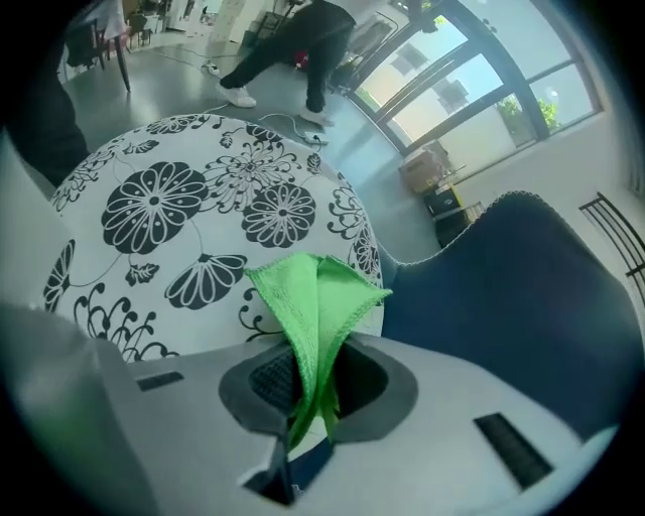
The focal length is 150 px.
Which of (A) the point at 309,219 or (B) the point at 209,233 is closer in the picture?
(B) the point at 209,233

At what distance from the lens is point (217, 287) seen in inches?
4.18

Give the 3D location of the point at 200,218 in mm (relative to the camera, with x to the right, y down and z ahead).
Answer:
(-107, -34, 111)

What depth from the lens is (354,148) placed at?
4.104 feet

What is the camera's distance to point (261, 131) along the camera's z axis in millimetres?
151

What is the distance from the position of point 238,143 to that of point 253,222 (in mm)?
107

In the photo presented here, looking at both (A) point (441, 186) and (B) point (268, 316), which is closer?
(B) point (268, 316)

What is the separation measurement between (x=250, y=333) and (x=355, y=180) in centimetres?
120.1

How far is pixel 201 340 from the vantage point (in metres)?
0.089

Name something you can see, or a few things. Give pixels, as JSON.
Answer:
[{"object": "blue backrest", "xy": [504, 302]}]

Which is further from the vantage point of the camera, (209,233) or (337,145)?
(337,145)

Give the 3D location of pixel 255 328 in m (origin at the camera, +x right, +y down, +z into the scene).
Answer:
(-0.055, 0.059, 0.113)

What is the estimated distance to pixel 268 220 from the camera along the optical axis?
0.467ft

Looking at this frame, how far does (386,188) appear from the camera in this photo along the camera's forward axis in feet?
4.479

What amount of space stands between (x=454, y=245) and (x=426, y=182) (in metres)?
2.210

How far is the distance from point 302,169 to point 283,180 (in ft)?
0.110

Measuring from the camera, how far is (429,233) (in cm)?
181.5

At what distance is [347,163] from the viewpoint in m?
1.091
